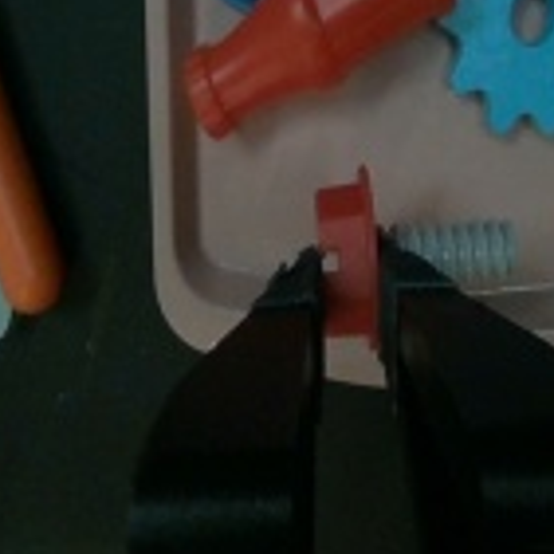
For this image, determine the depth of the spot at <328, 552>. Measure in cm. Format: JSON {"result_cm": 24.5}
For this image, determine the depth of the large red bolt at <328, 9>. Measure in cm. Format: JSON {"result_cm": 16.6}
For this image, determine the depth of the spot at <253, 249>. Measure in cm. Format: JSON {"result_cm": 21.8}
For this image, determine the depth of the spot at <5, 430>. Measure in cm. Format: JSON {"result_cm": 24.9}
For this image, determine the depth of the blue gear at <552, 9>. Measure in cm. Format: JSON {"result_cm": 18.3}
For this image, determine the depth of the spot at <135, 296>. Measure in cm. Format: JSON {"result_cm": 23.0}
